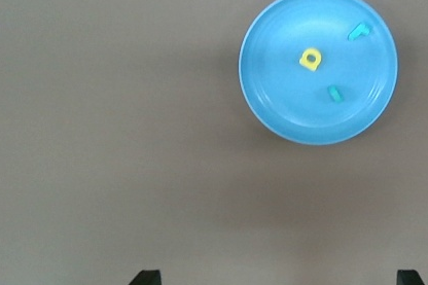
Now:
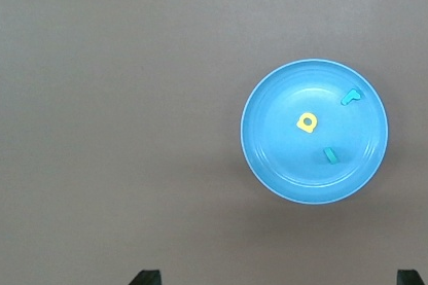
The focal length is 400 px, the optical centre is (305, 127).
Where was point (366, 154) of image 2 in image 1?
[373, 93]
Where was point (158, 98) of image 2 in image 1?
[146, 30]
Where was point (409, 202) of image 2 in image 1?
[414, 141]
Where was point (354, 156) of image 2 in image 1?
[360, 95]
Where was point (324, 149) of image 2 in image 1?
[328, 88]
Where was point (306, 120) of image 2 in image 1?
[309, 57]
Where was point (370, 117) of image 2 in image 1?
[379, 54]
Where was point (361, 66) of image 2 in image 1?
out of view
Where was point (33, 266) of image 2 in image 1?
[32, 203]
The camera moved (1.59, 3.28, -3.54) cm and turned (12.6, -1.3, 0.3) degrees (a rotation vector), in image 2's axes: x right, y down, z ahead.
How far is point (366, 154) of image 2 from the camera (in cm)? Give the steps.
Match in image 1: (373, 93)
Lens distortion: small
Without the rotation = (373, 93) rotated by (-12.6, 1.3, -0.3) degrees = (383, 181)
Disparity in y = 181 − 154 = 27 px
Pixels from centre = 181 − 127 = 54 px
Depth = (focal length × move down − pixels from centre × move ahead) / disparity = (400 × 3.28 − 54 × (-3.54)) / 27 = (1312 − (-191.16)) / 27 = 1503.16 / 27 = 55.7 cm
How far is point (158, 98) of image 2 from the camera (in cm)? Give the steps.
Match in image 1: (146, 30)
Lens distortion: small
Without the rotation = (146, 30) rotated by (-12.6, 1.3, -0.3) degrees = (160, 121)
Disparity in y = 121 − 98 = 23 px
Pixels from centre = 121 − 127 = -6 px
Depth = (focal length × move down − pixels from centre × move ahead) / disparity = (400 × 3.28 − (-6) × (-3.54)) / 23 = (1312 − 21.24) / 23 = 1290.76 / 23 = 56.1 cm
